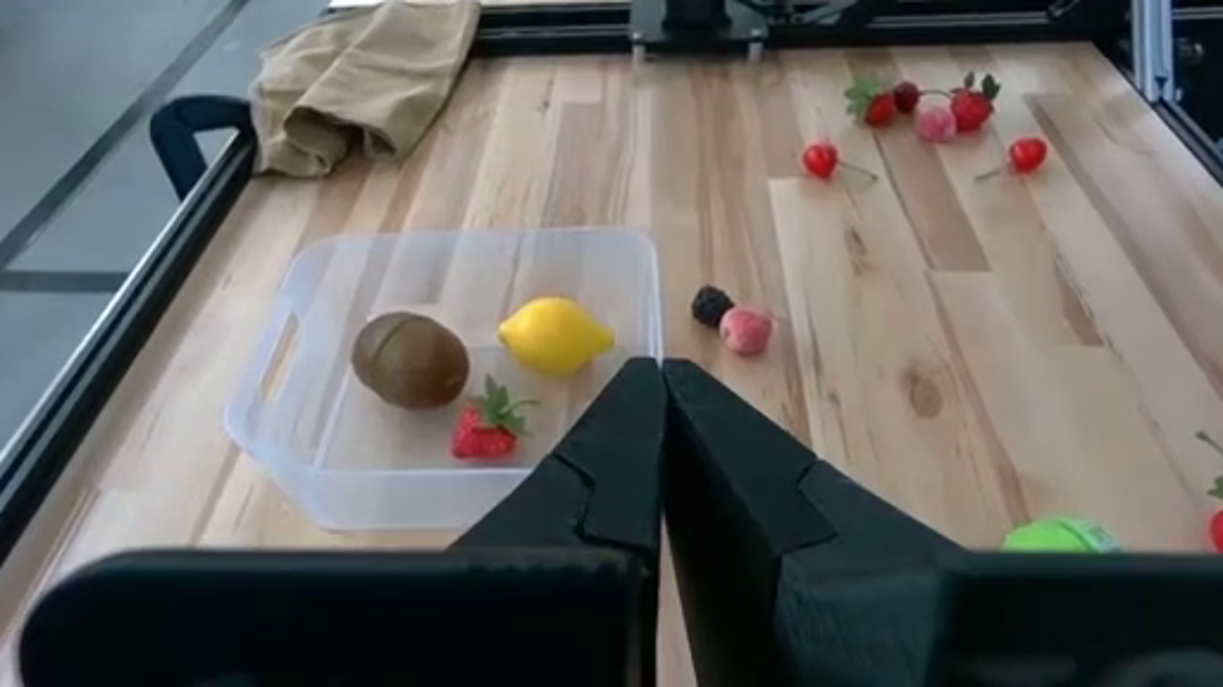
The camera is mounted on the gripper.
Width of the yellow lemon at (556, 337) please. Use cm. Roughly 4.7 cm.
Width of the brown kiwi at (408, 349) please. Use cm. Roughly 6.3 cm.
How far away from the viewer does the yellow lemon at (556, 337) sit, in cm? Its depth is about 42.4 cm.
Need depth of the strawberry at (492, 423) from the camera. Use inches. Roughly 16.4 in.
